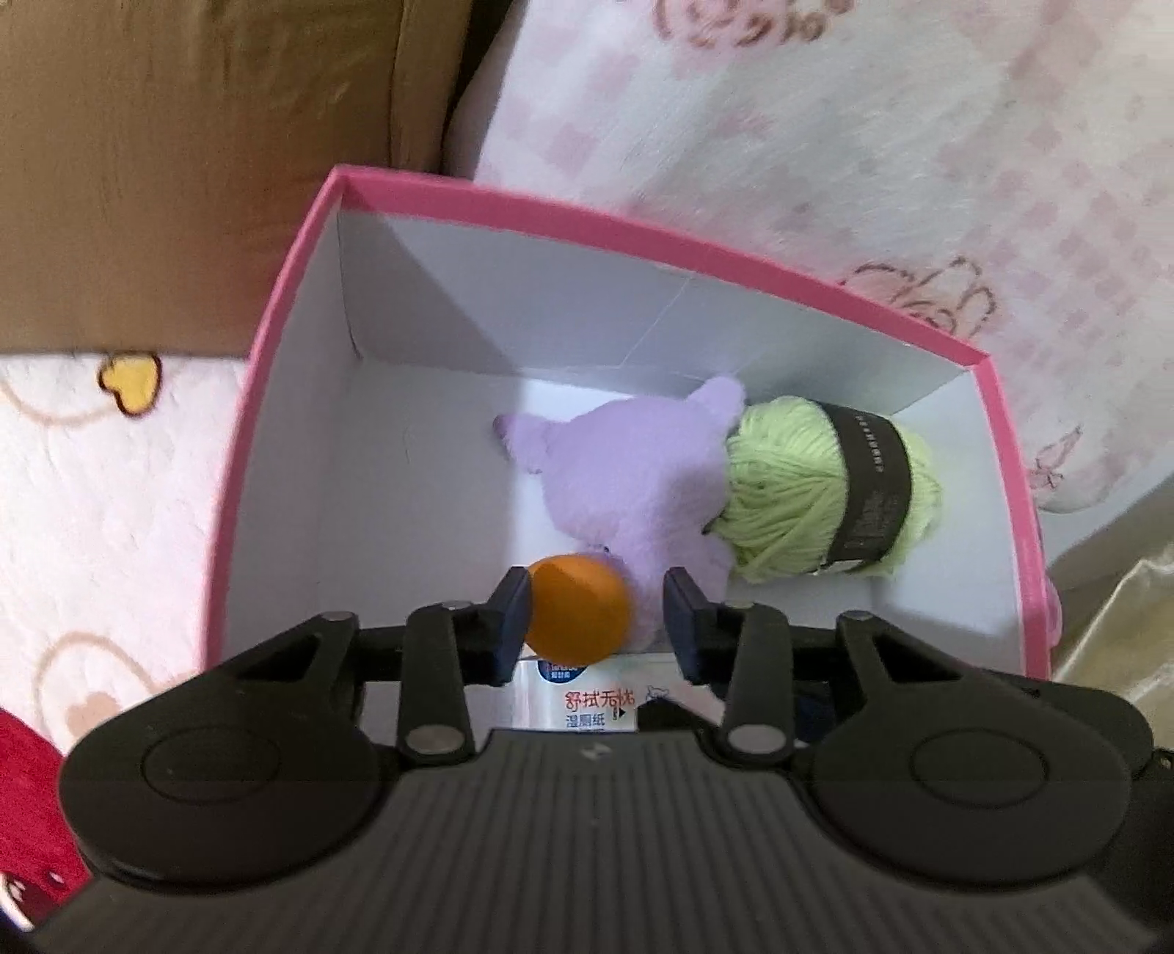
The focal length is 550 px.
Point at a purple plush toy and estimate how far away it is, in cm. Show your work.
Pixel: (633, 475)
Endpoints: (617, 400), (658, 632)
Span in the image = sqrt((658 - 617)**2 + (632 - 400)**2) = 236 px
Actual span ~ 9.2 cm
Depth = focal length * actual span / span in the image = 550 * 9.2 / 236 = 21.4 cm
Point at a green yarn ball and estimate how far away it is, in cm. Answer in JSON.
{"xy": [780, 518], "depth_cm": 20.0}
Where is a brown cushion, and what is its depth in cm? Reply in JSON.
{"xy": [234, 133], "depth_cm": 11.0}
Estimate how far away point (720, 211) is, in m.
0.17
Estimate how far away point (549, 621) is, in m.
0.17
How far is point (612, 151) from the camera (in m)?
0.15
